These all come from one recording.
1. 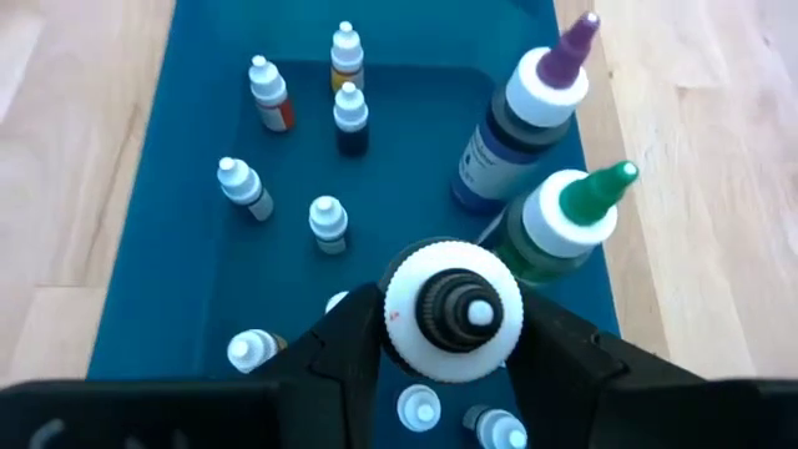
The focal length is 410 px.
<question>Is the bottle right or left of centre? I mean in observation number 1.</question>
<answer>right</answer>
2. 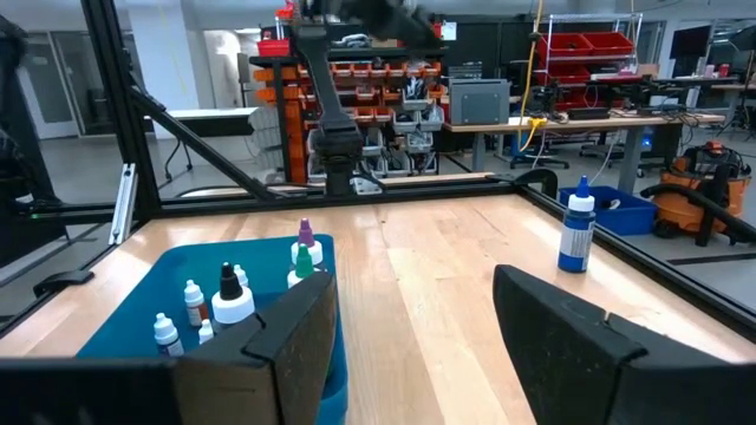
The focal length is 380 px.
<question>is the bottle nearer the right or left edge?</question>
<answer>right</answer>
